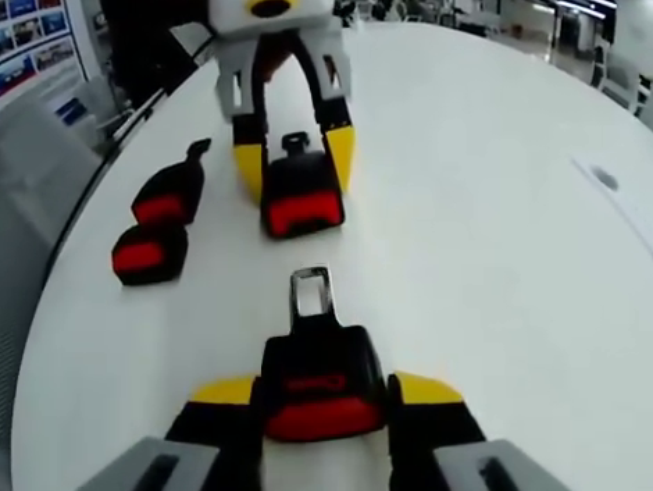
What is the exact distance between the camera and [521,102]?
352mm

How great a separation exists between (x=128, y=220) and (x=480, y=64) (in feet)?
2.37

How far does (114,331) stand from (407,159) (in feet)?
0.87

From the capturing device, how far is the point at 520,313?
136 mm

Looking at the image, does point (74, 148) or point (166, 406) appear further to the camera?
point (74, 148)

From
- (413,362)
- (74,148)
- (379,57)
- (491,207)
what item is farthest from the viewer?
(379,57)

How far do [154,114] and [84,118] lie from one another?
1.25 meters

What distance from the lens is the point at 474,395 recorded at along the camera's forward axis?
112 mm

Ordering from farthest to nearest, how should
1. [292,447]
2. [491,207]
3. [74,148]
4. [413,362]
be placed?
[74,148] > [491,207] > [413,362] > [292,447]

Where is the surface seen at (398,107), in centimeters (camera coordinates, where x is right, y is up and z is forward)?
(9.0, 17.0, 32.8)

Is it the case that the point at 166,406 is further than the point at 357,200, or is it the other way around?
the point at 357,200

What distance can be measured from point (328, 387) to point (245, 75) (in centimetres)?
19.5

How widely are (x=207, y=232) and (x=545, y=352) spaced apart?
23.2cm

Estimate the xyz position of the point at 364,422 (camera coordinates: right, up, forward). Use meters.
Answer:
(0.015, -0.066, 0.096)

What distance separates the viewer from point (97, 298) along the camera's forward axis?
0.559ft

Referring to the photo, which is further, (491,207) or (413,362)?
(491,207)

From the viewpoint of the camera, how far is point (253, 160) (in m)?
0.19

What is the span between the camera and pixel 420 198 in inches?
8.14

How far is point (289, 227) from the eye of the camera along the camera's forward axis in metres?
0.18

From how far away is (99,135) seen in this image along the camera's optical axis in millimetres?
1220

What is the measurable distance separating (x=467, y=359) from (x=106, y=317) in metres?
0.23

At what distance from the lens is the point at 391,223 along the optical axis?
0.630ft

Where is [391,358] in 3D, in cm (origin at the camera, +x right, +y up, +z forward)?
(3.1, -5.4, 13.1)
